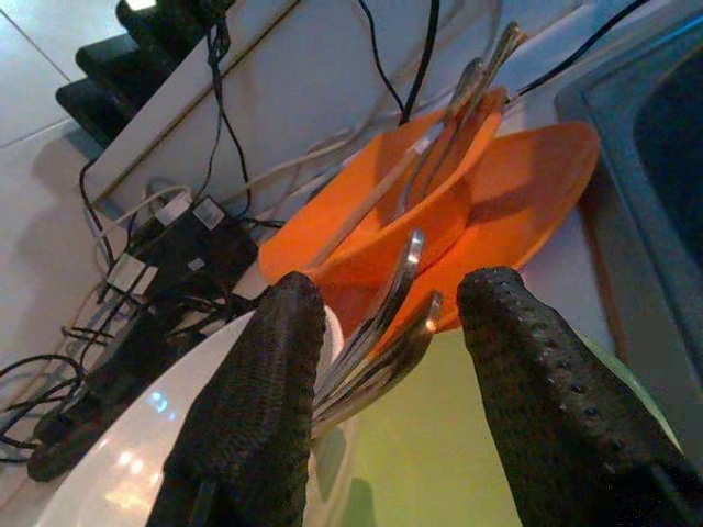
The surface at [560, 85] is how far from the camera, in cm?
37.4 cm.
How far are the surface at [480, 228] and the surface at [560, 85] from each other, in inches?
7.4 in.
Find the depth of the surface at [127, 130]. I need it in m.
0.593 m.
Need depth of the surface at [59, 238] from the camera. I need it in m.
0.640 m.
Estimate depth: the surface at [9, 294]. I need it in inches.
22.6 in.
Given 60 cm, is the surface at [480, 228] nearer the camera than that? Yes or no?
Yes.
